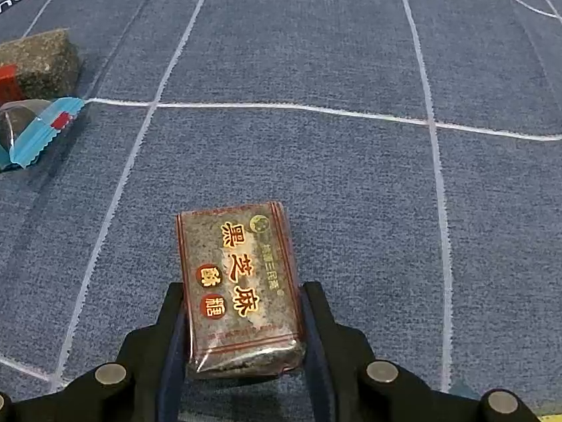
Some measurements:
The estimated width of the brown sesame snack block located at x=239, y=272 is 3.1 centimeters.
